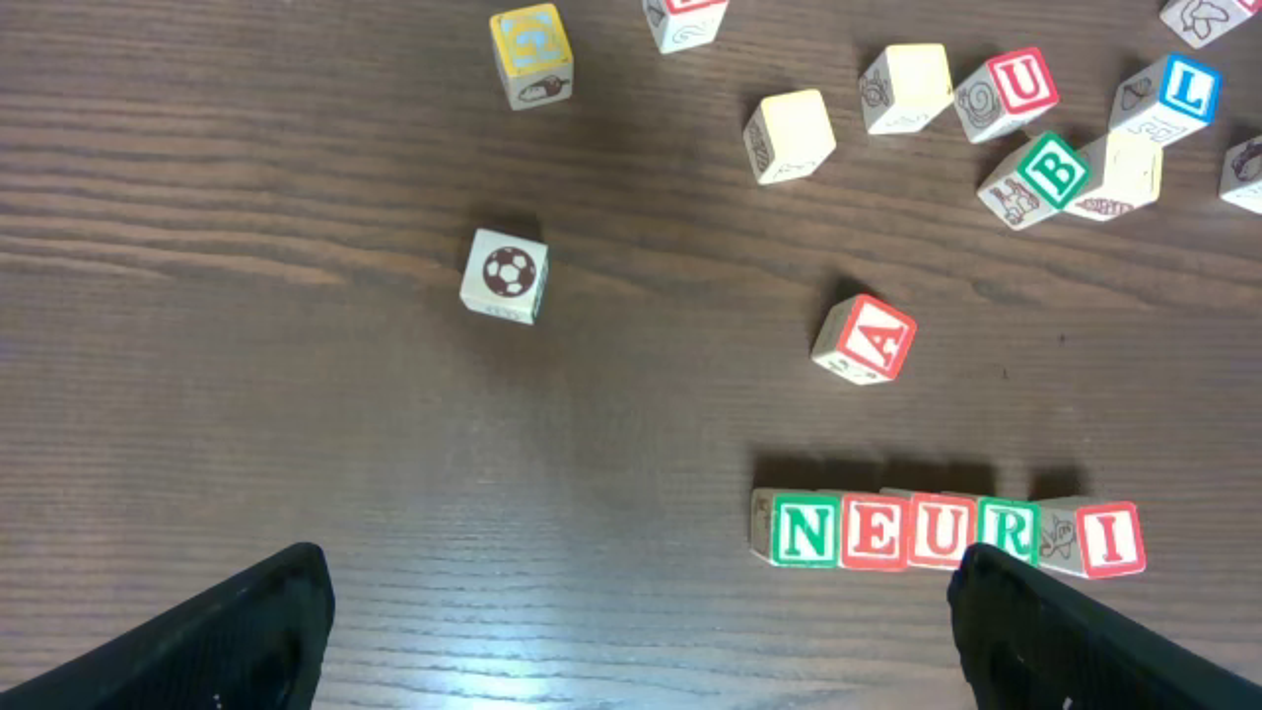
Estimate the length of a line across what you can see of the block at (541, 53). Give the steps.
Actual span: about 3.2 cm
Endpoints: (497, 65), (568, 47)
Span in pixels = sqrt((568 - 497)^2 + (65 - 47)^2) = 73 px
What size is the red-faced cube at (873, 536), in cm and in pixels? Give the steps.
Actual span: about 3.0 cm
Endpoints: (873, 568), (875, 495)
Span in pixels = sqrt((875 - 873)^2 + (568 - 495)^2) = 73 px
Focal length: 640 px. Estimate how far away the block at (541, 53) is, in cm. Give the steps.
Distance from the camera = focal length * actual span / span in pixels = 640 * 3.2 / 73 = 28.1 cm
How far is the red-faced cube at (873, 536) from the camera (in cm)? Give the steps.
Distance from the camera = focal length * actual span / span in pixels = 640 * 3.0 / 73 = 26.3 cm
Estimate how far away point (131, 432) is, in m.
0.27
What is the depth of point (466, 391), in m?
0.29
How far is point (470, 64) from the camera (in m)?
0.31
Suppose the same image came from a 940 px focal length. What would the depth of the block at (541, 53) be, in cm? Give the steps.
Distance from the camera = focal length * actual span / span in pixels = 940 * 3.2 / 73 = 41.2 cm
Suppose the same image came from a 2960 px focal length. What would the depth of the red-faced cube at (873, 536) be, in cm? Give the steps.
Distance from the camera = focal length * actual span / span in pixels = 2960 * 3.0 / 73 = 121.6 cm
